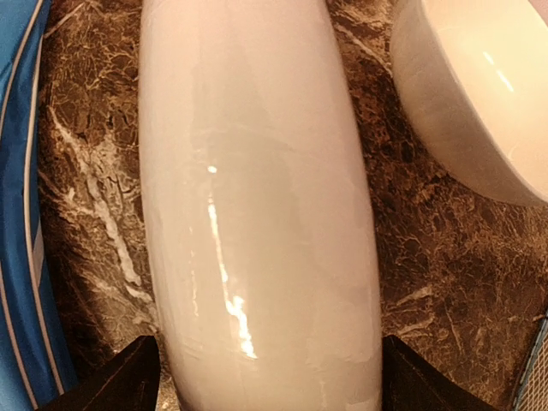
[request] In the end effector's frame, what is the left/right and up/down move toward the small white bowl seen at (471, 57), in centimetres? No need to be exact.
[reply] It's 11 centimetres to the right and 11 centimetres up in the gripper's frame.
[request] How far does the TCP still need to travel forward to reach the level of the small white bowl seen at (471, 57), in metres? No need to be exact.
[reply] It's 0.07 metres.
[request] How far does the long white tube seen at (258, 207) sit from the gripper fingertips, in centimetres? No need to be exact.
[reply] I estimate 6 centimetres.
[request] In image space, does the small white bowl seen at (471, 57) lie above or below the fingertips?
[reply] In the 2D image, the small white bowl seen at (471, 57) is above the fingertips.
